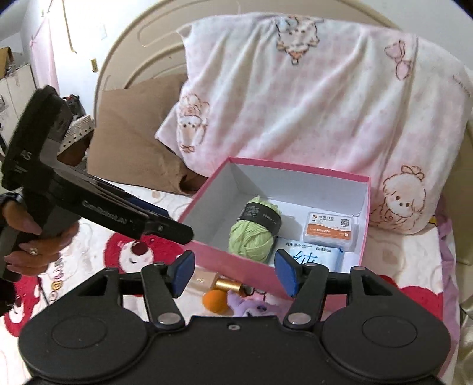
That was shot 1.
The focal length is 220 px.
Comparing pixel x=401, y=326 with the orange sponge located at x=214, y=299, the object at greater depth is the orange sponge located at x=214, y=299.
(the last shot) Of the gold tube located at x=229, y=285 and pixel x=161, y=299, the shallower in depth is pixel x=161, y=299.
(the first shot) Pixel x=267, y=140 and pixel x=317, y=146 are 0.093 m apart.
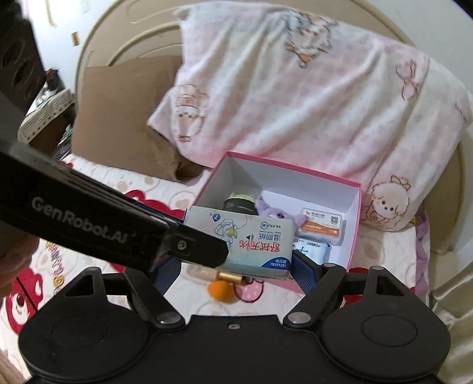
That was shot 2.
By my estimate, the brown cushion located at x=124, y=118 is 0.492 m from the camera.
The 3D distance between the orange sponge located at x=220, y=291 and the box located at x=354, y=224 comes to 0.241 m.
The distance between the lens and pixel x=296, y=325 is 0.056 m.
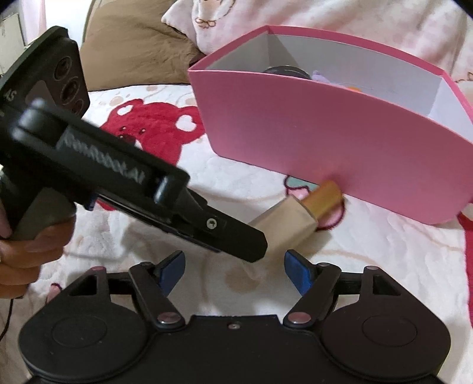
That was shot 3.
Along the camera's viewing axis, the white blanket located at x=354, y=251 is 0.165 m out.
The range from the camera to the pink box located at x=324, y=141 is 0.160 m.
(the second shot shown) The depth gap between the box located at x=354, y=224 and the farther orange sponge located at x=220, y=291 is 0.048 m.
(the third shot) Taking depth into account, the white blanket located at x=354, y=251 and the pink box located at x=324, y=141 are 0.094 m apart.
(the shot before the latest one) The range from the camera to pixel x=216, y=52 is 0.305 m.
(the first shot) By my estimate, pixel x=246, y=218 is 0.350 m from the camera.
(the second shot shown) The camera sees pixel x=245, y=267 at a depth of 0.128 m.
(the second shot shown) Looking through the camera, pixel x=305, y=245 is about 0.361 m away.
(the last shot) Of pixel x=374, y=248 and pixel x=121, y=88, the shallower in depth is pixel x=374, y=248.
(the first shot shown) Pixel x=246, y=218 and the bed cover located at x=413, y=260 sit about 0.298 m from each other.
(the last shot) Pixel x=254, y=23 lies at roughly 0.245 m from the camera.
